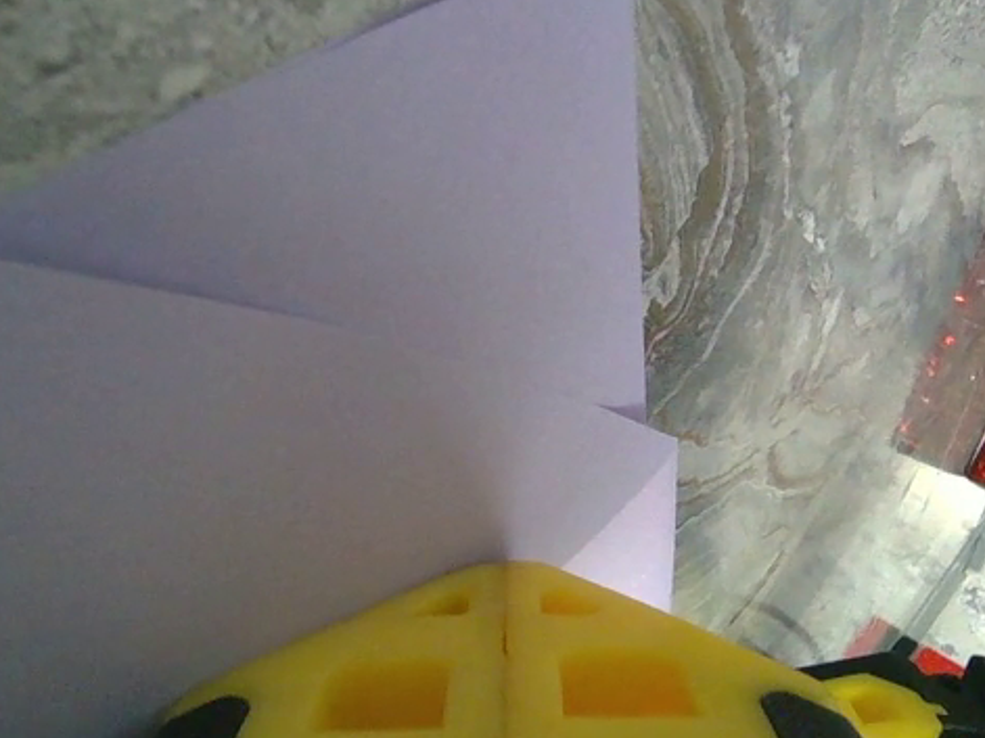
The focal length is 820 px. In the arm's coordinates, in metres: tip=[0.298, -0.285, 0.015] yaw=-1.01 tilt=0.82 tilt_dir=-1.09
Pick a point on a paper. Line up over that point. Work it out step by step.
Paper: at (90, 492)
Where the gripper would land: (479, 595)
Error right in the picture: about -0.036 m
Error up in the picture: about 0.039 m
Picture right, in the arm's axes = (cos(yaw), sin(yaw)) = (cos(-1.01), sin(-1.01)) = (0.532, -0.847)
Picture up, in the arm's axes = (-sin(yaw), cos(yaw)) = (0.847, 0.532)
Move = error right * picture right + error up * picture up = -0.036 * (0.532, -0.847) + 0.039 * (0.847, 0.532) = (0.014, 0.051) m
Target = tip + move = (0.298, -0.285) + (0.014, 0.051) = (0.312, -0.234) m
Distance to move = sqrt(0.014^2 + 0.051^2) = 0.053 m
Already lined up (within 0.02 m)? 0.053 >= 0.02, so no
